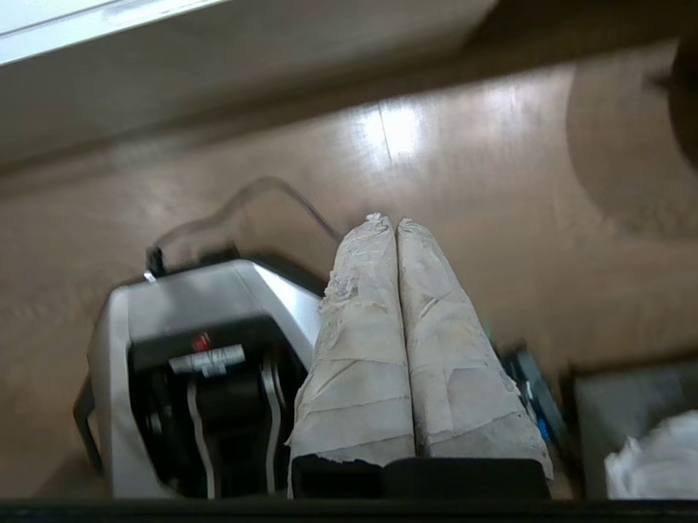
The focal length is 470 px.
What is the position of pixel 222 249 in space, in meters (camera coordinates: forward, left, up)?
(0.995, 0.268, 0.025)

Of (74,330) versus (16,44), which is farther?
(74,330)

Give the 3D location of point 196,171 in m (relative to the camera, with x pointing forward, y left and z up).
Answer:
(0.961, 0.311, 0.183)

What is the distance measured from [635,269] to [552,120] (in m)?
0.355

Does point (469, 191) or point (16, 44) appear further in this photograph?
point (469, 191)

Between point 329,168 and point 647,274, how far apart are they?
691 millimetres

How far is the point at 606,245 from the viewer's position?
3.112ft

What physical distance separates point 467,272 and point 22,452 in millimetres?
1171

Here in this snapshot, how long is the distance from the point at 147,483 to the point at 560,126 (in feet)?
3.331

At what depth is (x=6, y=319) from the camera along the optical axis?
41.96 inches

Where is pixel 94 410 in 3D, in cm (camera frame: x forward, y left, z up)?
(86.4, 47.0, -27.7)

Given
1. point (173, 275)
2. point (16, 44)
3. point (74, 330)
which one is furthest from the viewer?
point (74, 330)

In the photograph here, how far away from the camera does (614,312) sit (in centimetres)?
97.9

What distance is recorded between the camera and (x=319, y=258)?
0.988 metres

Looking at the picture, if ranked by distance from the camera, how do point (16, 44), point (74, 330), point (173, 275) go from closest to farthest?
point (16, 44) < point (173, 275) < point (74, 330)

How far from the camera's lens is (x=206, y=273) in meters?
0.749

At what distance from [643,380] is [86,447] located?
1.061 metres

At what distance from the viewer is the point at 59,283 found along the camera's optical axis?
3.408 feet

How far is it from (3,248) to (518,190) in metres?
1.104

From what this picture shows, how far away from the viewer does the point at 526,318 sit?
3.269 feet

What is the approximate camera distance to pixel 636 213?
94.1 centimetres

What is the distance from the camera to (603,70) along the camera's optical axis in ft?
2.826
